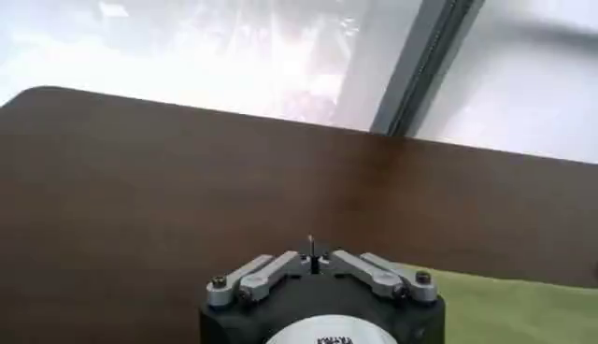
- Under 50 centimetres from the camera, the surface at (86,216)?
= yes
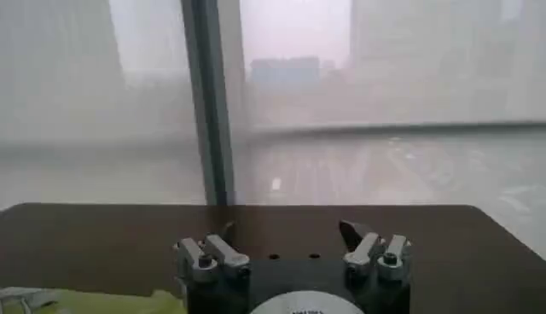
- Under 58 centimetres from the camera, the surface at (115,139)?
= no
